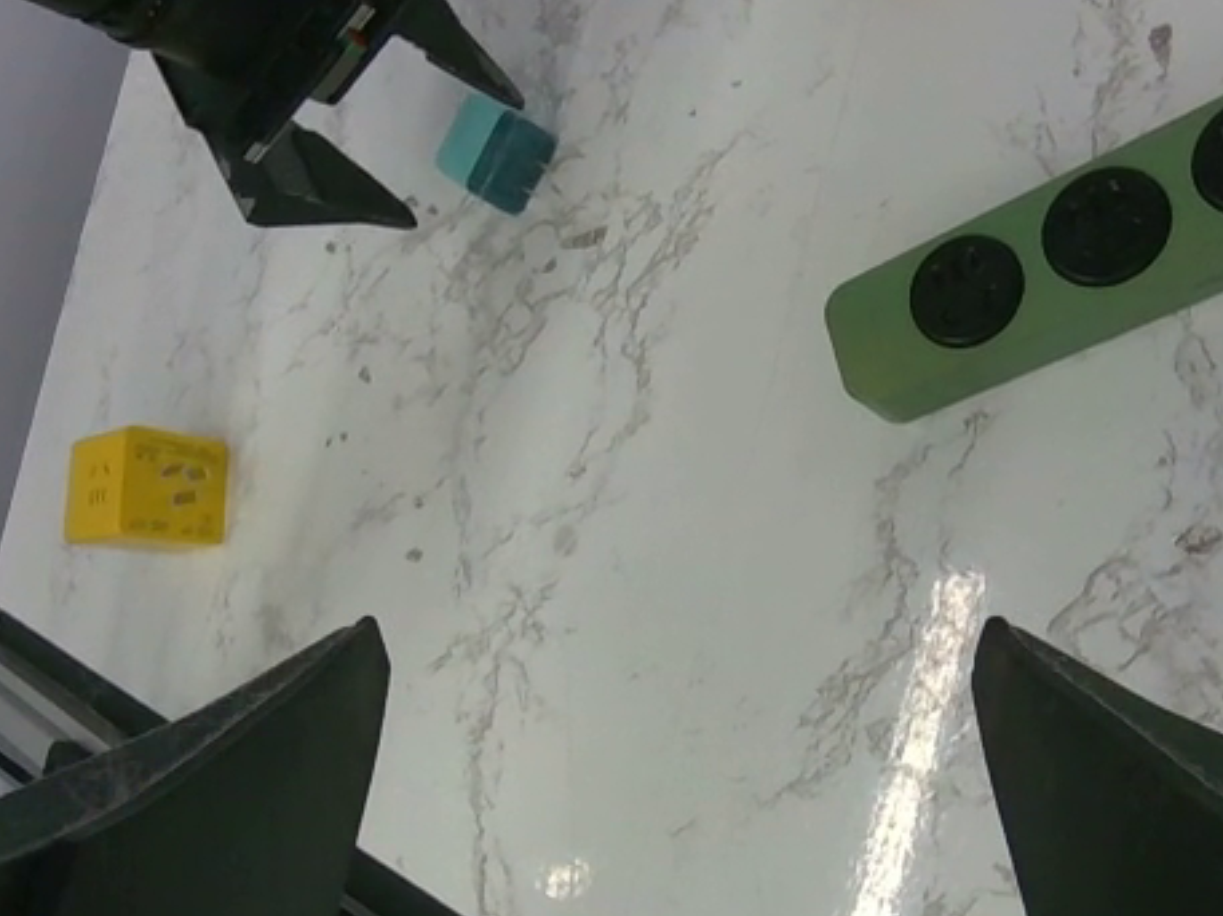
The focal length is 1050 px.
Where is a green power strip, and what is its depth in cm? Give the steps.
Position in the image: (972, 312)
Endpoints: (1143, 138), (1210, 296)
Size in the image = sqrt((1210 - 1143)**2 + (296 - 138)**2) = 172 px
Physical size ~ 5.1 cm
Distance = focal length * physical size / size in the image = 1050 * 5.1 / 172 = 31.1 cm
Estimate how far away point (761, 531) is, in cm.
39.5
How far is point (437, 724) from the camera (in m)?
0.473
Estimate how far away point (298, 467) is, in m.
0.556
